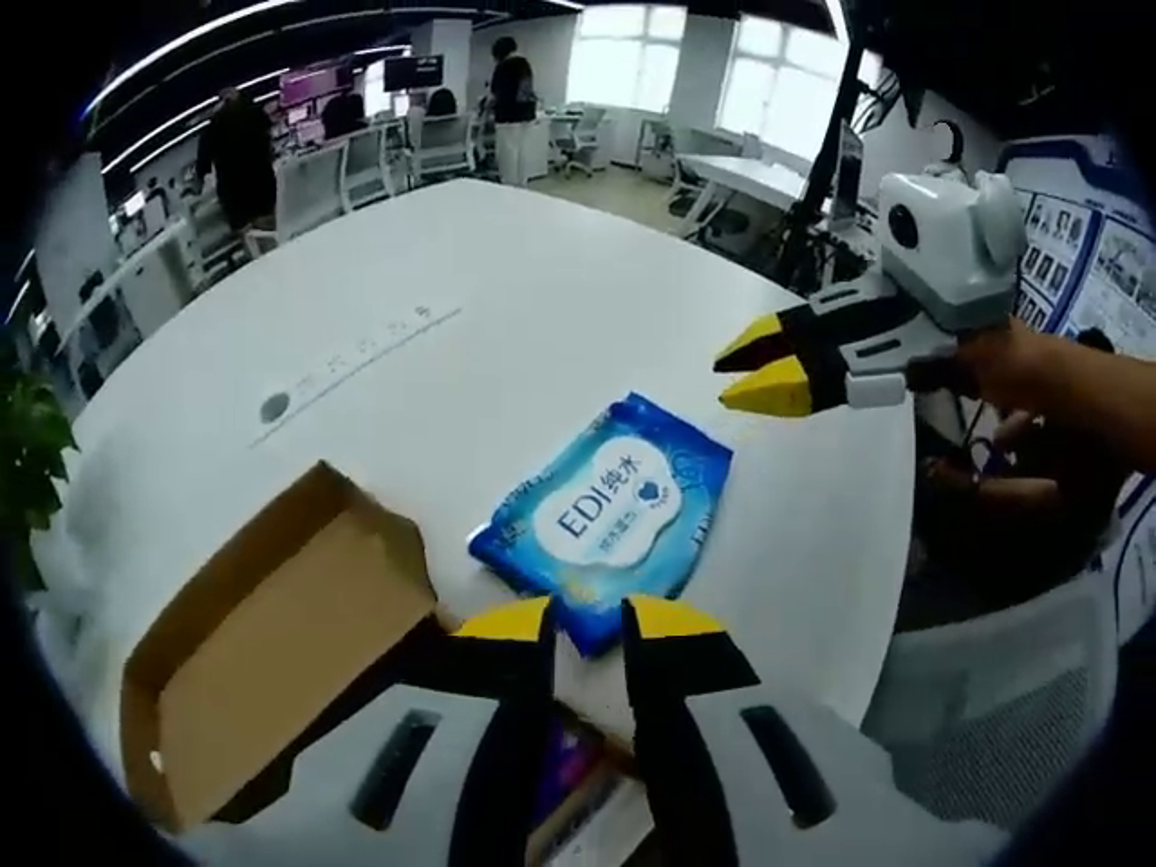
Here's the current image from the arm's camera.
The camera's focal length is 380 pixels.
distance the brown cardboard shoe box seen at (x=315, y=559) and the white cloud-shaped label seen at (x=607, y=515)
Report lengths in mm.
About 199 mm apart.
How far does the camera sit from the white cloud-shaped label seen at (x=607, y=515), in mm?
About 238 mm.
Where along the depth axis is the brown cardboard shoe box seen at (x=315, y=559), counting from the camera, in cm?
The depth is 19.2 cm.
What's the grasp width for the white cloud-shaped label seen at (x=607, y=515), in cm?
That'd be about 7.0 cm.
